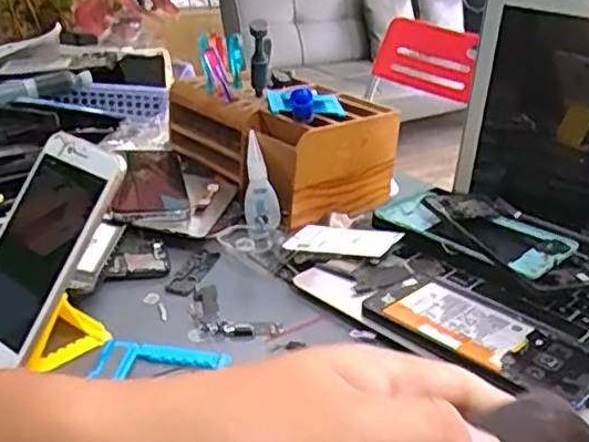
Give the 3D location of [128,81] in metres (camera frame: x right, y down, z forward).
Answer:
(-0.202, -0.170, 0.844)

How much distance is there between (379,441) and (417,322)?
28.1cm

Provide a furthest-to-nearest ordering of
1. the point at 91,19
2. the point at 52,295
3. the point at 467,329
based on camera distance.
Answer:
the point at 91,19 → the point at 467,329 → the point at 52,295

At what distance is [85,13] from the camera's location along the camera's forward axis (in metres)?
0.94

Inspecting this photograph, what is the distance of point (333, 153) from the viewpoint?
64.1 cm

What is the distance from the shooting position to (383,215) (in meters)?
0.62

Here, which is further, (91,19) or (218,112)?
(91,19)

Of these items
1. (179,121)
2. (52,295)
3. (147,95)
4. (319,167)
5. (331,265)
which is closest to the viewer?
(52,295)

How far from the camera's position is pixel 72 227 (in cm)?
44.0

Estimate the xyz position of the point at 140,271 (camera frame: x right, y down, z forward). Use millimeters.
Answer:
(-125, 41, 559)

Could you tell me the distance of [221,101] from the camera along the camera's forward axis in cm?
68.2

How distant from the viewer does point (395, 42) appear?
57.64 inches

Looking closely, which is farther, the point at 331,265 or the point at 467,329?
the point at 331,265

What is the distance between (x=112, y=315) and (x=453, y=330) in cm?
25.1

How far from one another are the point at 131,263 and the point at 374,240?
0.690 feet

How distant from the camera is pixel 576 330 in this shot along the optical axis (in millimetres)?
512

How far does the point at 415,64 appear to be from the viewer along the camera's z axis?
5.000 feet

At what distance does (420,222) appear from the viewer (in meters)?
0.62

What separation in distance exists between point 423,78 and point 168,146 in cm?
92.6

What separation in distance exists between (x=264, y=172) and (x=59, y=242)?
9.08 inches

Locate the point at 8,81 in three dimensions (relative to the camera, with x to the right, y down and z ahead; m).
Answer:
(-0.329, -0.160, 0.797)

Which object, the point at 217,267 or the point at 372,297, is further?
the point at 217,267

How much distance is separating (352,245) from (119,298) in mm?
202
